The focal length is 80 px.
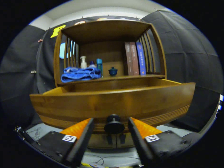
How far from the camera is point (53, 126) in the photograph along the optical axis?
147 mm

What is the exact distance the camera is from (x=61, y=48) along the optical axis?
2.817ft

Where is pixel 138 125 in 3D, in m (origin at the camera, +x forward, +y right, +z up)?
(0.104, 0.043, -0.076)

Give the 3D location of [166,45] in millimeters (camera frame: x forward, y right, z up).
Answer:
(679, 674, 568)

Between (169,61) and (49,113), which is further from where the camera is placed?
(169,61)

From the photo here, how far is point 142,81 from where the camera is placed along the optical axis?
15.78 inches

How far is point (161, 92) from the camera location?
14.1cm

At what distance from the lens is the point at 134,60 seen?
48.8 centimetres

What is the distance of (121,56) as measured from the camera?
640 mm

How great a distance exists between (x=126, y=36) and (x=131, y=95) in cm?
61.8

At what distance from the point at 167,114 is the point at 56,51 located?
53.2cm

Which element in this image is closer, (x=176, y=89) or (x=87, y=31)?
(x=176, y=89)

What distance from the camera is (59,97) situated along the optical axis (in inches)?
5.53

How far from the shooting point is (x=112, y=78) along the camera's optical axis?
1.104 ft

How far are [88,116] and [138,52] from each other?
510 millimetres

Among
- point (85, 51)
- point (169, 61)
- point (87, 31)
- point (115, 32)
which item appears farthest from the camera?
point (169, 61)

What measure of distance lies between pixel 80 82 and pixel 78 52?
1.480 ft
